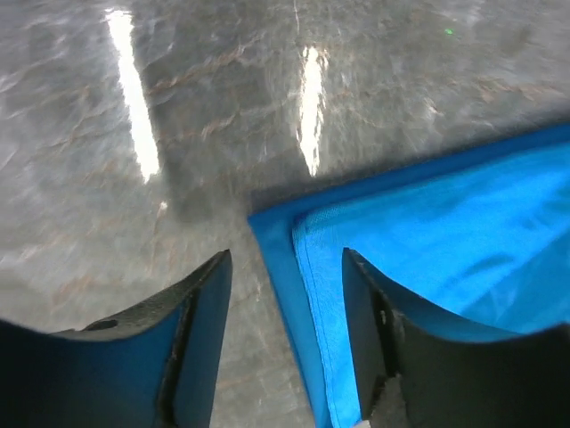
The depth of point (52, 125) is 125 mm.
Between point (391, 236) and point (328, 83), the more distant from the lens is point (391, 236).
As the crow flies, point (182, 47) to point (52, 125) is 55 mm.
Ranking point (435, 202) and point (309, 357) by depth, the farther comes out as point (309, 357).
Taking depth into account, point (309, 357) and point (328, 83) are 179 mm apart.
